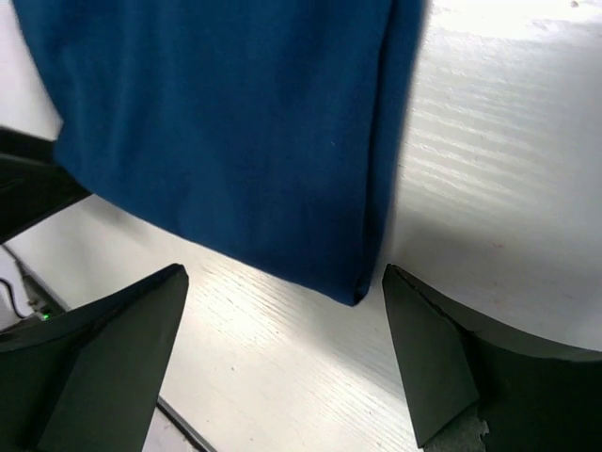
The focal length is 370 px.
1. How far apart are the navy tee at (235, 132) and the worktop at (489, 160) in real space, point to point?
102 mm
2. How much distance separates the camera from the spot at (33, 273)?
523 mm
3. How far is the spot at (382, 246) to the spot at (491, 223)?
41 mm
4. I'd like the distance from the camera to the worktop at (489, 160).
110 mm
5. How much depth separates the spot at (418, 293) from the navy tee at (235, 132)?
50 mm
